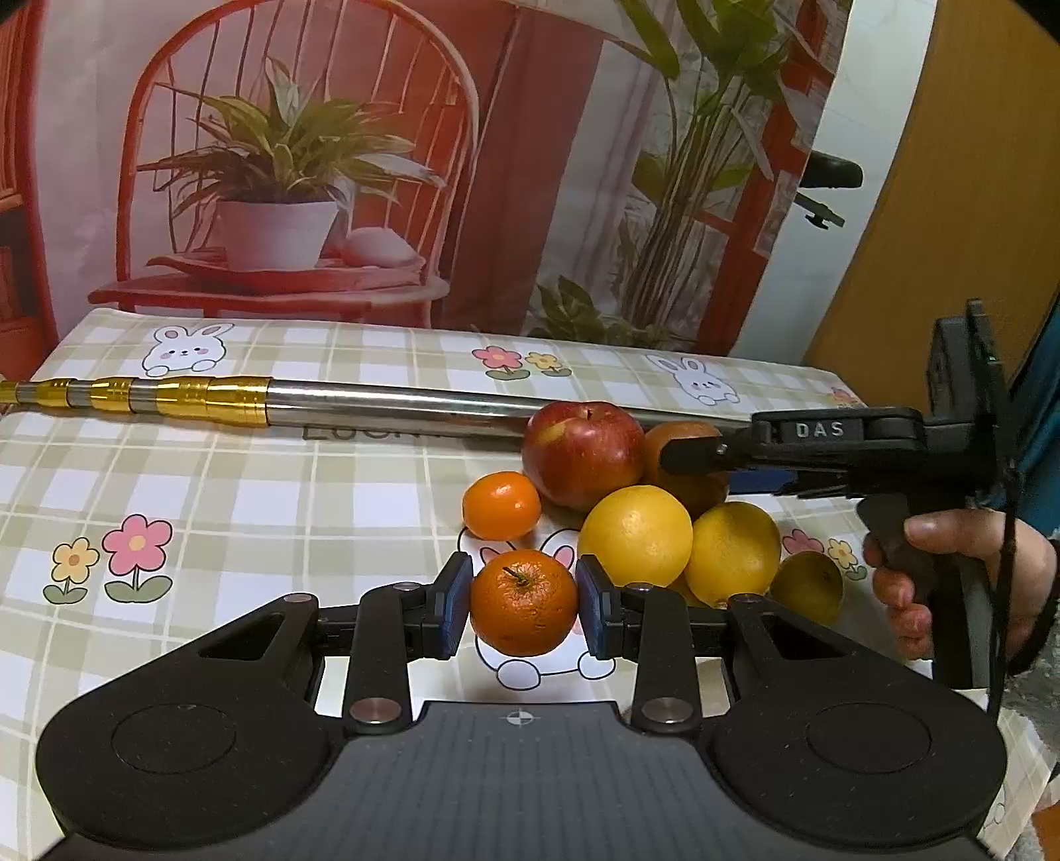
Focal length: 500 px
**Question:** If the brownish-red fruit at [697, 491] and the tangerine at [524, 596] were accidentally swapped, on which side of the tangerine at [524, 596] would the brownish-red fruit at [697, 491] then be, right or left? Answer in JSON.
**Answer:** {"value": "left"}

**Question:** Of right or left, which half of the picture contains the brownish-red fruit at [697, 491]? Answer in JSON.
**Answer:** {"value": "right"}

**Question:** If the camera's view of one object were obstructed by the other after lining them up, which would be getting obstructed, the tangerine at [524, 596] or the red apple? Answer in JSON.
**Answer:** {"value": "the red apple"}

